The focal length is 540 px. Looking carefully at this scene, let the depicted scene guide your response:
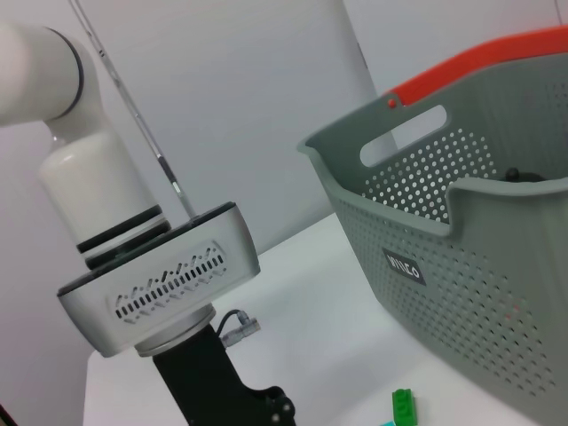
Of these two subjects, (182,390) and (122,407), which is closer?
(182,390)

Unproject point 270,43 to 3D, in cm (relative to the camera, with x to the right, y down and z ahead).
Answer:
(-2.8, -24.6, 77.6)

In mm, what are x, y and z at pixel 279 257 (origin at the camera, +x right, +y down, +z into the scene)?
(-16, 64, 802)

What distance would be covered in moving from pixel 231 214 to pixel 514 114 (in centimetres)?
38.3

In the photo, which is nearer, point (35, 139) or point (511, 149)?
point (511, 149)

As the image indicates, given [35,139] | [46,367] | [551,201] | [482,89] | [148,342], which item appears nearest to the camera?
[551,201]

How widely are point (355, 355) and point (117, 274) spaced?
0.932ft

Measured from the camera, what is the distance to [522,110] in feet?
1.853

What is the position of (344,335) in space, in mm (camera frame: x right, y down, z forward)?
(57, 125, 556)

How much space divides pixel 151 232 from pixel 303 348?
28.2 cm

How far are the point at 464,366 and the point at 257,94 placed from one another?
1.668ft

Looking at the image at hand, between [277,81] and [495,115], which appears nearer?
[495,115]

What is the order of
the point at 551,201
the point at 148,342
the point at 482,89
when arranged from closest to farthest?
the point at 551,201 → the point at 148,342 → the point at 482,89

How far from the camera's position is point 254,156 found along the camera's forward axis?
81.5 centimetres

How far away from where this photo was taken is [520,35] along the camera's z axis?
534mm

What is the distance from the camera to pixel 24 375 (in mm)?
823

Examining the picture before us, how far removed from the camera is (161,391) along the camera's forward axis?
0.617m

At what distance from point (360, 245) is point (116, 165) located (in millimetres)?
244

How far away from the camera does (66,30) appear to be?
70.1cm

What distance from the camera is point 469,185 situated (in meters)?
0.274

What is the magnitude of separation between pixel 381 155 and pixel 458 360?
50.5 cm

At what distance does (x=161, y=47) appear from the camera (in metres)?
0.737

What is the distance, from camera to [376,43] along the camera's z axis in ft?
2.538
